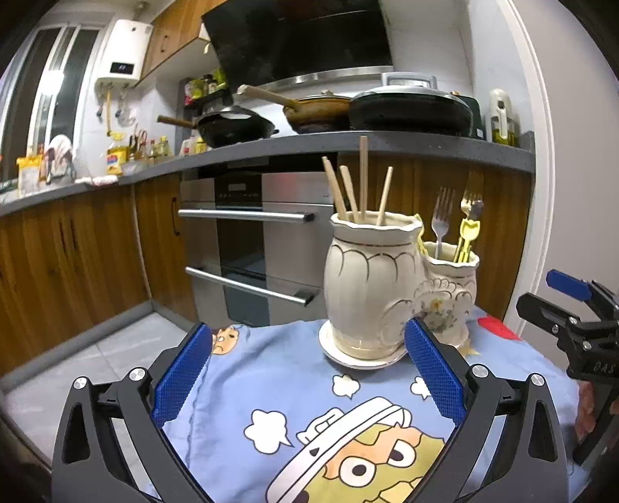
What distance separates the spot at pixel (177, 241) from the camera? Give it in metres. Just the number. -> 0.836
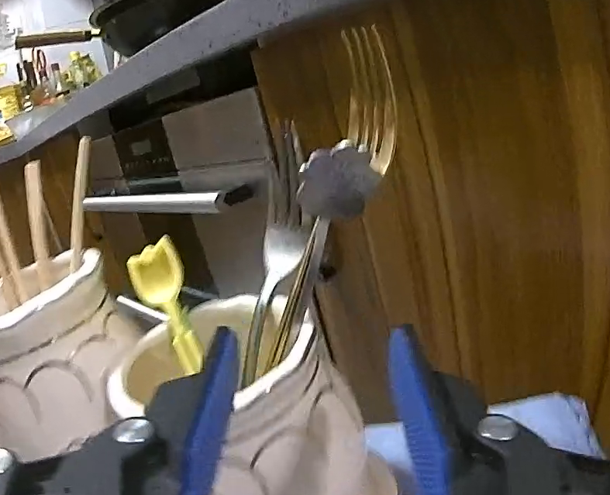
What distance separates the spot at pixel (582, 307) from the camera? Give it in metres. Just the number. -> 0.307
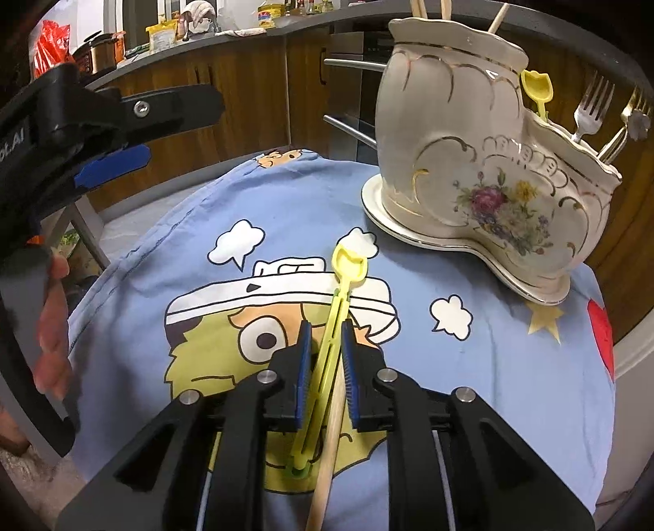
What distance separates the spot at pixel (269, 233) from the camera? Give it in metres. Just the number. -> 0.183
